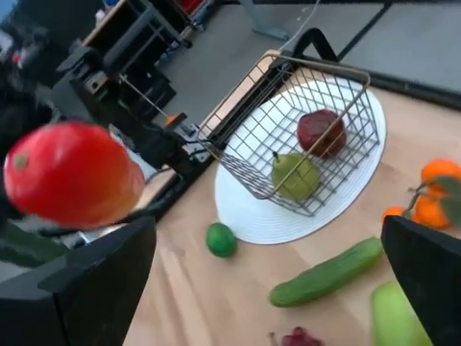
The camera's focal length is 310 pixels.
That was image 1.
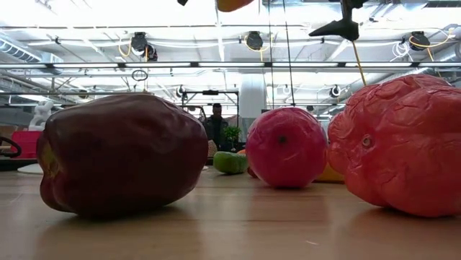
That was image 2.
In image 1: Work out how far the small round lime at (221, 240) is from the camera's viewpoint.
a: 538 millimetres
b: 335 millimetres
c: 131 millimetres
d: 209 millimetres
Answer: a: 538 millimetres
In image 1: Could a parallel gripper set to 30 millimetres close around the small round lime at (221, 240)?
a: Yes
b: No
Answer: b: No
